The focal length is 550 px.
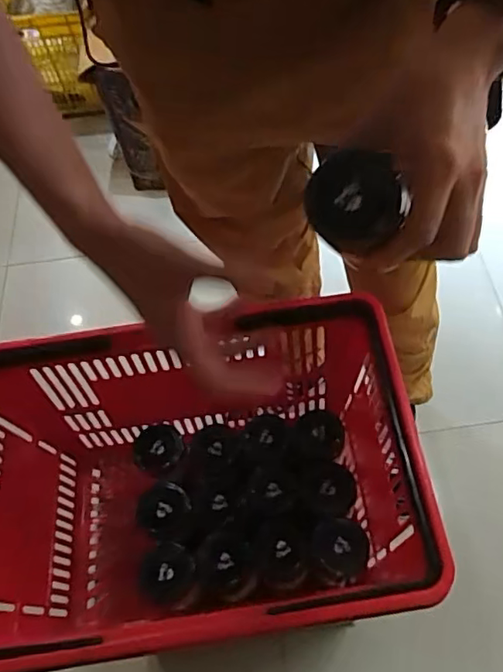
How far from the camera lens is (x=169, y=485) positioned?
69.5cm

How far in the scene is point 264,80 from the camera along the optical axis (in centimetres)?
56.3

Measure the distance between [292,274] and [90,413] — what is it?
0.383 meters

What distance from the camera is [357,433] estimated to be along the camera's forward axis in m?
0.732

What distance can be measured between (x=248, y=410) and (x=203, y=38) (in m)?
0.464

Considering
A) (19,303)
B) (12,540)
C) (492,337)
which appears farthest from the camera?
(19,303)

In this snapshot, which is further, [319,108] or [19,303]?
[19,303]

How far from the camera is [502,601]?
41.28 inches

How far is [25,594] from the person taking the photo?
63.2 cm

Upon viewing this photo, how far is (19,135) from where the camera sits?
37.5 centimetres

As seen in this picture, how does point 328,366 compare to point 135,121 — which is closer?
point 328,366

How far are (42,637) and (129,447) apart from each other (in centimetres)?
27.0

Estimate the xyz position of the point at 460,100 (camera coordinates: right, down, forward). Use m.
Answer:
(0.133, -0.149, 0.339)

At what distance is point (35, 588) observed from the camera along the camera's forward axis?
65.3 cm

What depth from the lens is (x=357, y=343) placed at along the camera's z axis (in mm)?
659

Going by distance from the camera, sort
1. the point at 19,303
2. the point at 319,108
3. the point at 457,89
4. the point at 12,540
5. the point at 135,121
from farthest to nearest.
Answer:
the point at 19,303 > the point at 135,121 > the point at 12,540 > the point at 319,108 > the point at 457,89

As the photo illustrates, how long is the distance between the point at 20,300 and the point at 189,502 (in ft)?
3.567

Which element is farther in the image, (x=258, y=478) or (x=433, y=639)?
(x=433, y=639)

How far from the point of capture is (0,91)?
0.380 meters

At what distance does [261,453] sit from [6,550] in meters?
0.300

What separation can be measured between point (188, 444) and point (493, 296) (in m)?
0.909

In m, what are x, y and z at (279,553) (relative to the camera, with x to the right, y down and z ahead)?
(0.034, 0.251, 0.641)

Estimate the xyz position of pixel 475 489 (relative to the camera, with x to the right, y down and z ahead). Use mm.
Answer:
(481, 328, 1160)
